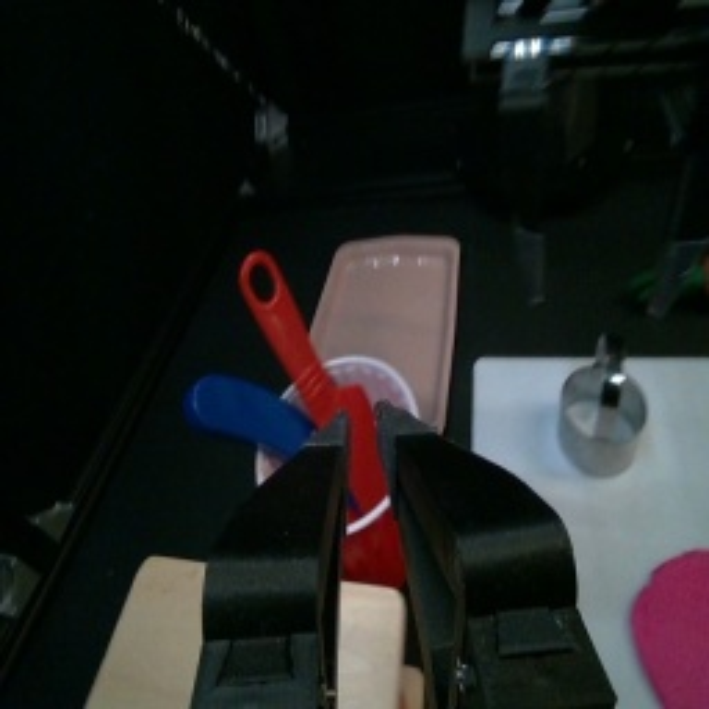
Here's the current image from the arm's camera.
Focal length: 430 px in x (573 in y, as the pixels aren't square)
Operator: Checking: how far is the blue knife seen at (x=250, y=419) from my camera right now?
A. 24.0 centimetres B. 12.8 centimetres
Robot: A. 24.0 centimetres
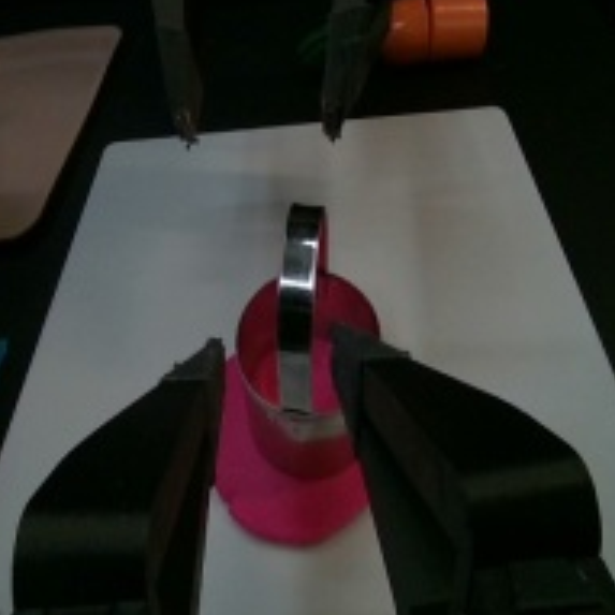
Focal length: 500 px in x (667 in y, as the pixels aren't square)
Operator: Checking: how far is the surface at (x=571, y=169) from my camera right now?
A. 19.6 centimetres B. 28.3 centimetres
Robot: B. 28.3 centimetres
